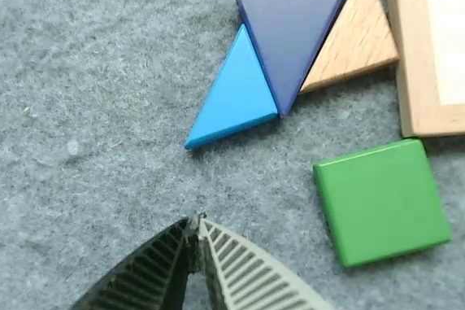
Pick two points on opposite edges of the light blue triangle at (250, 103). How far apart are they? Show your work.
Real span ≈ 2.4 cm
Edge pixels: (212, 85), (275, 115)
Span in pixels = sqrt((275 - 212)^2 + (115 - 85)^2) = 70 px
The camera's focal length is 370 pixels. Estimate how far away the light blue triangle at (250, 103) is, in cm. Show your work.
Depth = focal length * real span / span in pixels = 370 * 2.4 / 70 = 12.7 cm
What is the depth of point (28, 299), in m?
0.138
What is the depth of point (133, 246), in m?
0.136
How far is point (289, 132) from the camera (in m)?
0.132
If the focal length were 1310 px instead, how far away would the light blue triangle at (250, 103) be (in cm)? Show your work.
Depth = focal length * real span / span in pixels = 1310 * 2.4 / 70 = 44.9 cm
